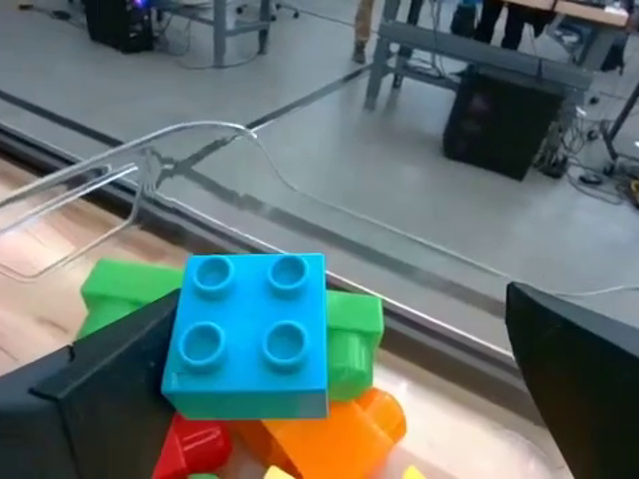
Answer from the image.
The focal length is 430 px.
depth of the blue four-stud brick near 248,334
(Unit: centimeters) Around 9cm.
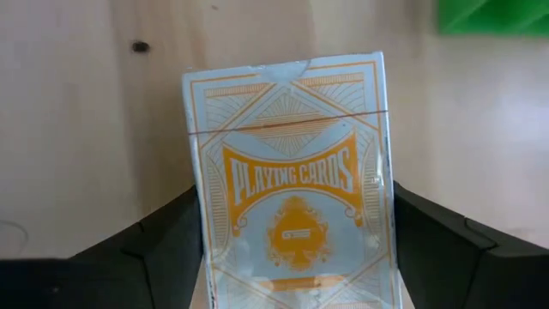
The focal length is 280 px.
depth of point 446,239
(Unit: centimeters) Around 7cm.
